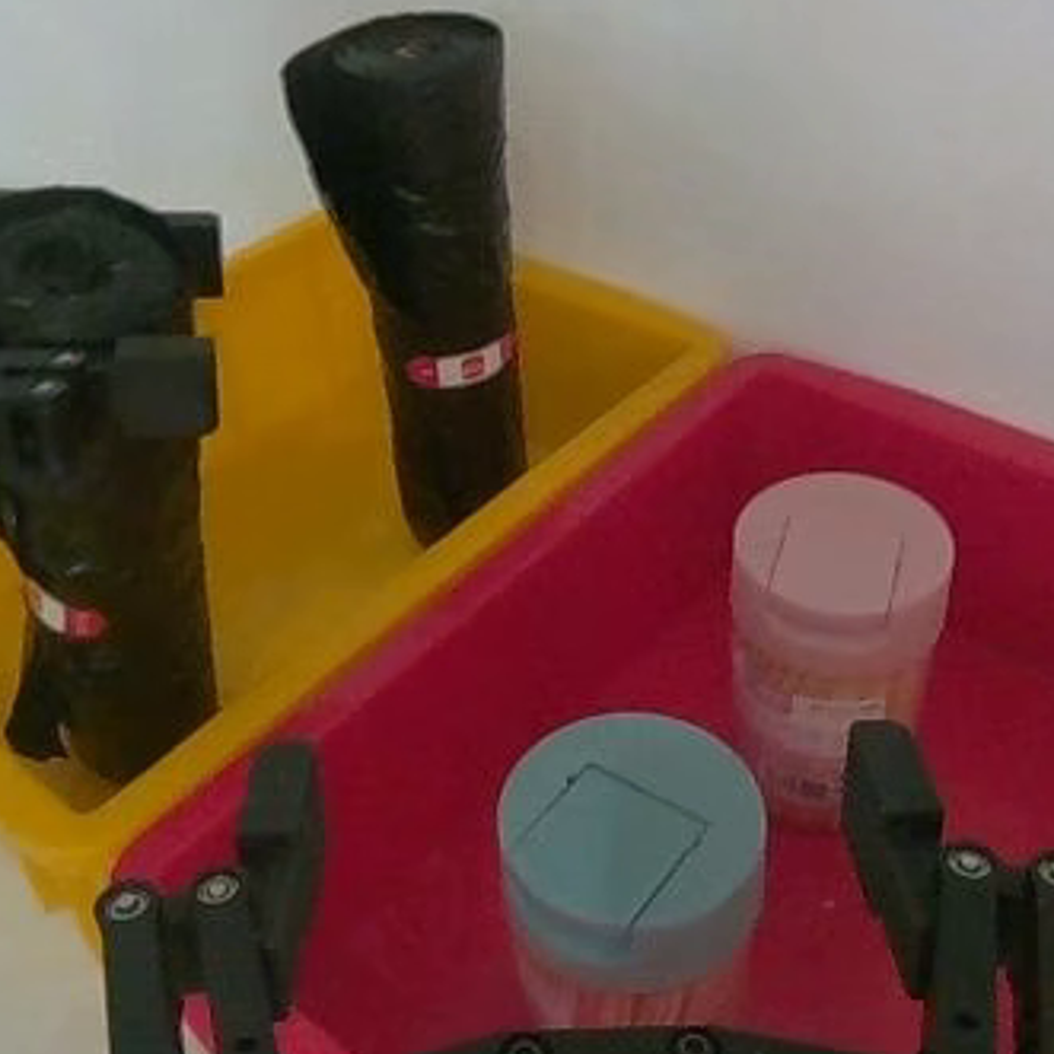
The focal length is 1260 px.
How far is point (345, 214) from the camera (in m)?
0.32
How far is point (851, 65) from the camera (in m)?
0.31
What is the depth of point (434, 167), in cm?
30.9
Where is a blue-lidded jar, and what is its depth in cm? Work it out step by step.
Location: (606, 861)
Endpoints: (506, 871), (767, 858)
Size in the image = √((767 − 506)² + (871 − 858)²) = 261 px
Real size ≈ 4.5 cm
Depth = focal length × real size ÷ size in the image = 1260 × 4.5 ÷ 261 = 21.7 cm
